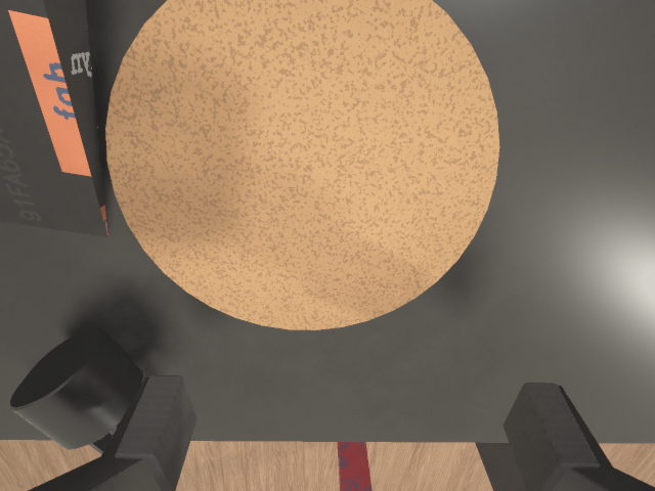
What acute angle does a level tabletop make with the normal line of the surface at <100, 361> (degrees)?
0°.

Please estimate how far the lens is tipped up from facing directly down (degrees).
31°.

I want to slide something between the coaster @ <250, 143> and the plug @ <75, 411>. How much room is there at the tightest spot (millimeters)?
32mm.

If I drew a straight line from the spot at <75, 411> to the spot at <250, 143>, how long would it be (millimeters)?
93mm.

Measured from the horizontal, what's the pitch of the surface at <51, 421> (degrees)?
1°.

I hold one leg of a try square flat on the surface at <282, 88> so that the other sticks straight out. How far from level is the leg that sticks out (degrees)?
90°.

